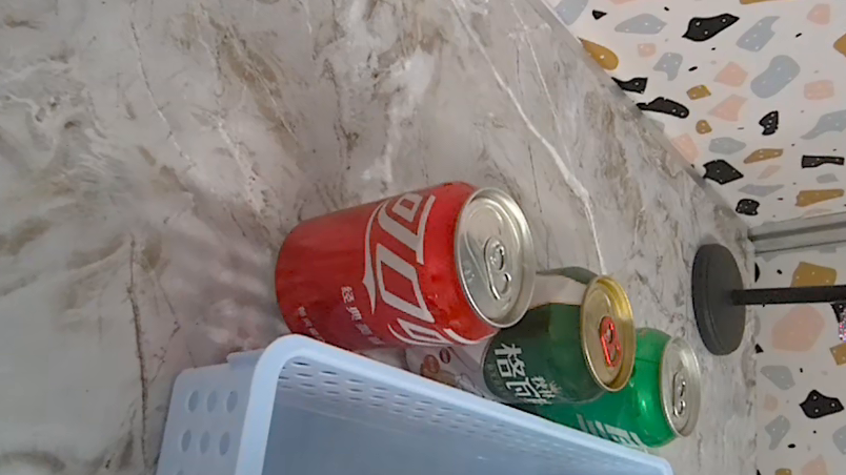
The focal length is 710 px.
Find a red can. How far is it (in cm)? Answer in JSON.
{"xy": [409, 269], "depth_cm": 28.6}
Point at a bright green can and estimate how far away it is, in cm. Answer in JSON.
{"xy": [648, 414], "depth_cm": 38.9}
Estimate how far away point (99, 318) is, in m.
0.286
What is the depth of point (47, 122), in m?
0.280
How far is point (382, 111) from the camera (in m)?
0.420
